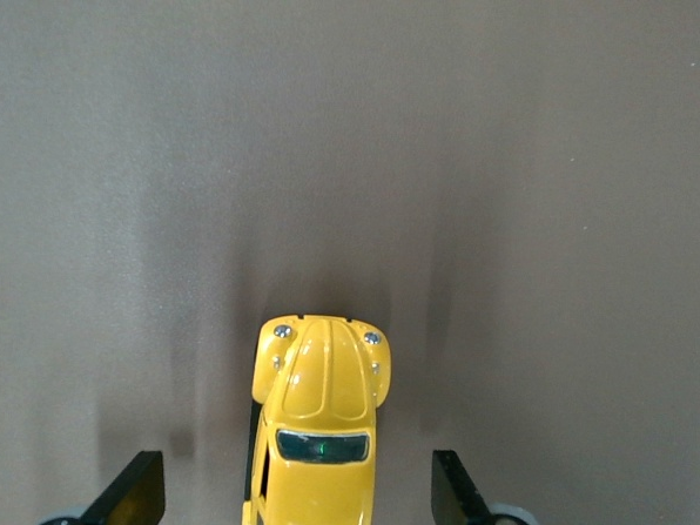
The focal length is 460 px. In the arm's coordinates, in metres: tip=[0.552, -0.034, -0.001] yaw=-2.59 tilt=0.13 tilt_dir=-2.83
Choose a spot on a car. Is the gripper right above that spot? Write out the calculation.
Car: at (314, 446)
Where the gripper would land: (299, 459)
Offset right in the image ≈ 0.004 m
Offset up in the image ≈ 0.014 m
Image right, in the arm's axes = (cos(yaw), sin(yaw)) = (cos(-2.59), sin(-2.59)) = (-0.852, -0.524)
Image up, in the arm's axes = (-sin(yaw), cos(yaw)) = (0.524, -0.852)
Move = offset right · image right + offset up · image up = 0.004 · (-0.852, -0.524) + 0.014 · (0.524, -0.852) = (0.004, -0.014) m
New position = tip + move = (0.552, -0.034) + (0.004, -0.014) = (0.556, -0.048) m
Distance to move = √(0.004² + (-0.014)²) = 0.015 m
Lined up (within 0.02 m)? 0.015 < 0.02, so yes
